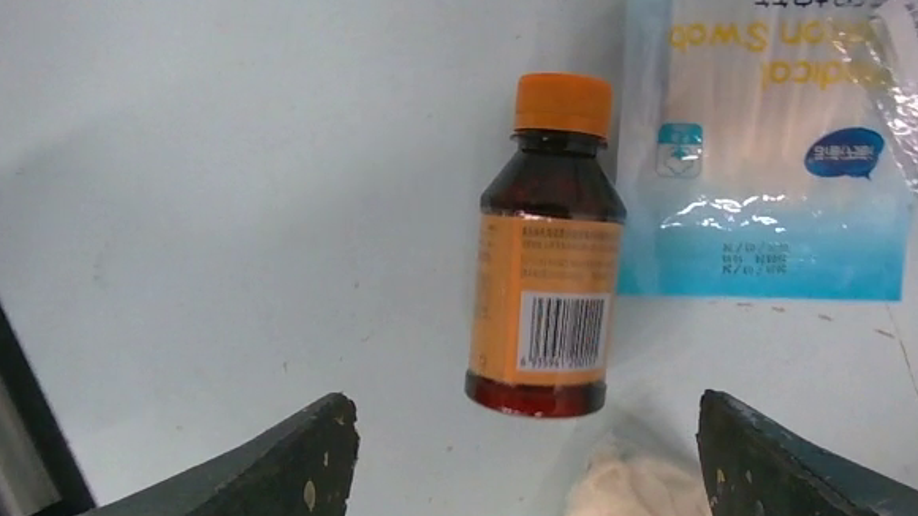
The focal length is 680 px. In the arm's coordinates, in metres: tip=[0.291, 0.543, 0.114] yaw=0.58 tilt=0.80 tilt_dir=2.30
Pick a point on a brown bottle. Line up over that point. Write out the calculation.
Brown bottle: at (553, 209)
Going straight down, the gripper lands at: (551, 371)
Gap right in the picture ≈ 0.001 m
Gap up in the picture ≈ 0.045 m
Picture right, in the arm's axes = (cos(yaw), sin(yaw)) = (cos(0.58), sin(0.58)) = (0.836, 0.548)
Picture up, in the arm's axes = (-sin(yaw), cos(yaw)) = (-0.548, 0.836)
Move = gap right · picture right + gap up · picture up = 0.001 · (0.836, 0.548) + 0.045 · (-0.548, 0.836) = (-0.024, 0.038) m
New position = tip + move = (0.291, 0.543) + (-0.024, 0.038) = (0.267, 0.581) m
Length of the move = √((-0.024)² + 0.038²) = 0.045 m
Lined up to begin with (within 0.02 m)? 0.045 ≥ 0.02, so no
